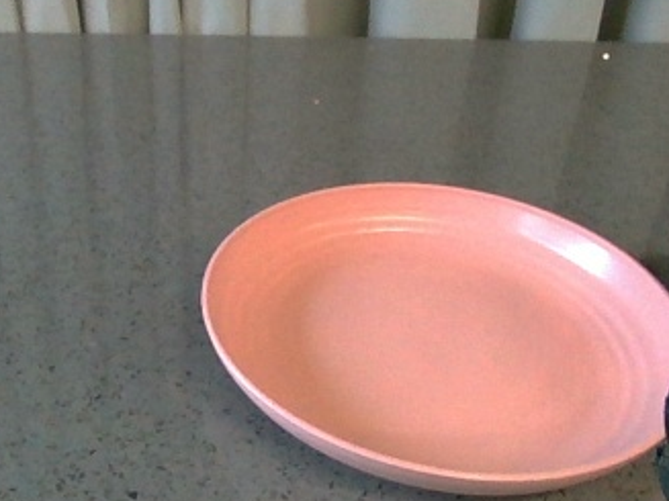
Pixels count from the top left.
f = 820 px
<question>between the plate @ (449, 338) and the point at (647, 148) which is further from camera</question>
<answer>the point at (647, 148)</answer>
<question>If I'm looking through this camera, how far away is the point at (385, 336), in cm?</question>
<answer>~36 cm</answer>
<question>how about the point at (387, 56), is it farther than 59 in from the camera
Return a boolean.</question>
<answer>false</answer>
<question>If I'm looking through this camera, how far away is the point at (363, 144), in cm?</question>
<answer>~54 cm</answer>
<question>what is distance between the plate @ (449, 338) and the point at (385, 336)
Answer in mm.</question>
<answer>~27 mm</answer>
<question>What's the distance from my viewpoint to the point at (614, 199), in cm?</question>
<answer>~50 cm</answer>
